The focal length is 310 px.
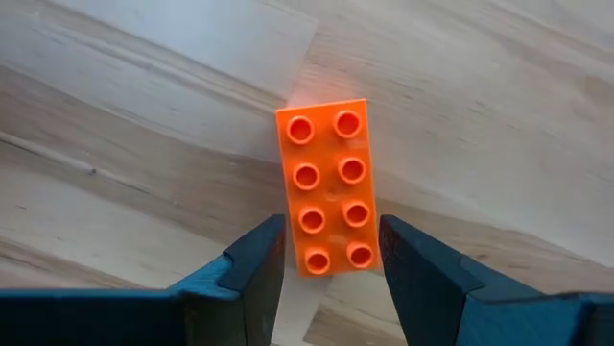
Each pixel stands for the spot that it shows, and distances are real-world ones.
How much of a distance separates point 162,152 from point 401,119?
0.094 m

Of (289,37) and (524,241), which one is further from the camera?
(524,241)

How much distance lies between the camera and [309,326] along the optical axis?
138mm

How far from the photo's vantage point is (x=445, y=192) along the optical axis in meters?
0.129

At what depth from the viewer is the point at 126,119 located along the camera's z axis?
0.116 meters

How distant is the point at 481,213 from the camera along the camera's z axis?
0.432ft

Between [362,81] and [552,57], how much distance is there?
0.076 m

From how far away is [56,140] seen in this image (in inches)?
4.58

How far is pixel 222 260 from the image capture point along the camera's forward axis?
70 millimetres

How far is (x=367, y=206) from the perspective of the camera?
11.0 centimetres

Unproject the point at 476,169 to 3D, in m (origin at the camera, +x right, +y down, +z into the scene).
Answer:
(0.069, -0.003, 0.128)

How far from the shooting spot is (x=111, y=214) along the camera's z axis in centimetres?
12.3

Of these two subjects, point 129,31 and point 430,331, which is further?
point 129,31

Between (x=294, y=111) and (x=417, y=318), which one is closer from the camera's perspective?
(x=417, y=318)

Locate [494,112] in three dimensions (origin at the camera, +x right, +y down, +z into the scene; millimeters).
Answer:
(74, -25, 123)

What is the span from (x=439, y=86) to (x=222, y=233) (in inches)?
4.11

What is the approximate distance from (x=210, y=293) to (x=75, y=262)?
0.107 metres

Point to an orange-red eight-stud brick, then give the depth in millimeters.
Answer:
(326, 173), 107 millimeters
